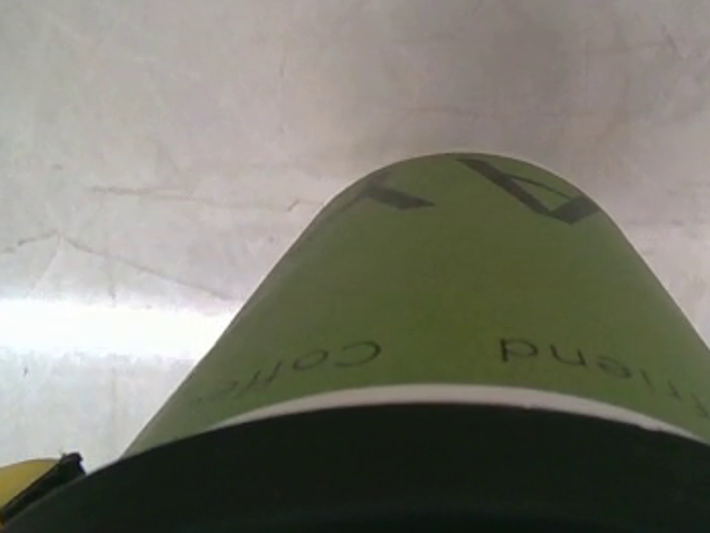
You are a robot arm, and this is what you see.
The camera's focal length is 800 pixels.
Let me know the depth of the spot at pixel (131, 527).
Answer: Roughly 55 mm.
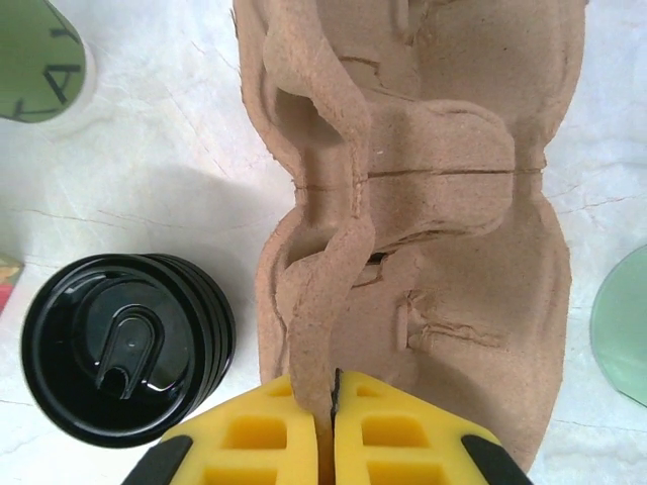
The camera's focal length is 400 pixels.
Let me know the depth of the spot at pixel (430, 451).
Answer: Roughly 58 mm.
